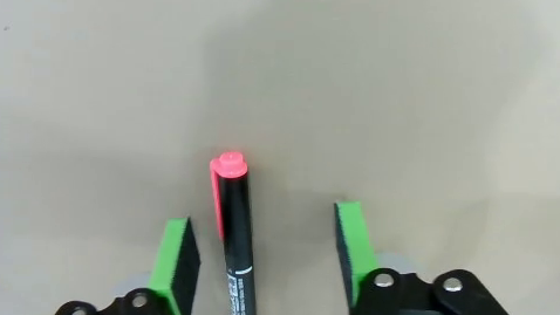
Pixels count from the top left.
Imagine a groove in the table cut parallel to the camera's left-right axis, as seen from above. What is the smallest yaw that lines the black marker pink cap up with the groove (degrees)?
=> 71 degrees
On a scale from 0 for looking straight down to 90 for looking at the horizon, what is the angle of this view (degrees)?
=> 28 degrees
